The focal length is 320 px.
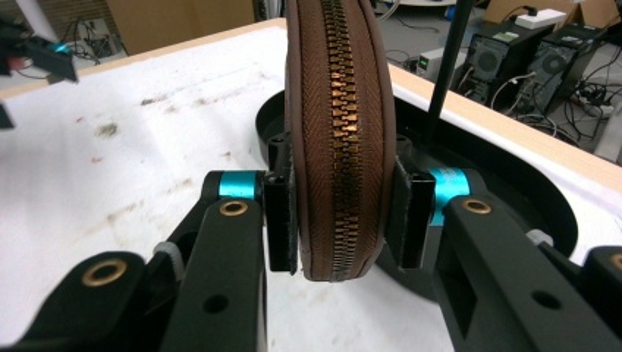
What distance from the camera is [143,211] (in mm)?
276

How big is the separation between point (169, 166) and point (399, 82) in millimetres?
328

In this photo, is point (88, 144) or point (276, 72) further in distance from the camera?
point (276, 72)

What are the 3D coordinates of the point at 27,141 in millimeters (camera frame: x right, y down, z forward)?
(-319, -38, 356)

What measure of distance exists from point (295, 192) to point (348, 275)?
3.6 centimetres

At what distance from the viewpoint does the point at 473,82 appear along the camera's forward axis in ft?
4.819

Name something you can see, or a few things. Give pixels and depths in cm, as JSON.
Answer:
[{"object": "pouch", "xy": [336, 138], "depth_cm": 8.7}, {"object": "tray", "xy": [514, 191], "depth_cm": 27.6}]

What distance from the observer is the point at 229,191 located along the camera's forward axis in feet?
0.290

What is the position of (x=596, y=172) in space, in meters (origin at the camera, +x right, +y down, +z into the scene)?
(0.283, -0.003, 0.313)

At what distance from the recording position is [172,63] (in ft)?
1.628

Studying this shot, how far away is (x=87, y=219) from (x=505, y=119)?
0.466 m

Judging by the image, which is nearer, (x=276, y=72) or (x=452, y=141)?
(x=452, y=141)

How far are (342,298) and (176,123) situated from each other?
0.916ft

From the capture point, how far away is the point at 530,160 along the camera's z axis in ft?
1.050

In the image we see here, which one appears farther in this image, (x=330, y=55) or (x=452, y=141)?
(x=452, y=141)

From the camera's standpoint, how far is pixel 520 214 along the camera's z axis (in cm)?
26.0

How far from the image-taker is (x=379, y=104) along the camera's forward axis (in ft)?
0.297

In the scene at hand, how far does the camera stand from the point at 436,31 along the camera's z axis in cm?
237.1
